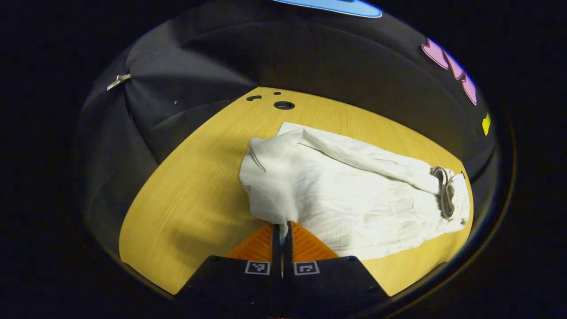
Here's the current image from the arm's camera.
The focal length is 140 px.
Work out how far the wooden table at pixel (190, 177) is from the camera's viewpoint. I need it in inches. 6.9 inches.
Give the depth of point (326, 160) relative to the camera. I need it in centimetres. 21.0 centimetres.
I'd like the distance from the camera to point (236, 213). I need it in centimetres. 14.7 centimetres.
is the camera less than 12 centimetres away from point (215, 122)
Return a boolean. False
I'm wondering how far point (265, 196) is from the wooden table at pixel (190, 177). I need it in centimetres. 11.7 centimetres.
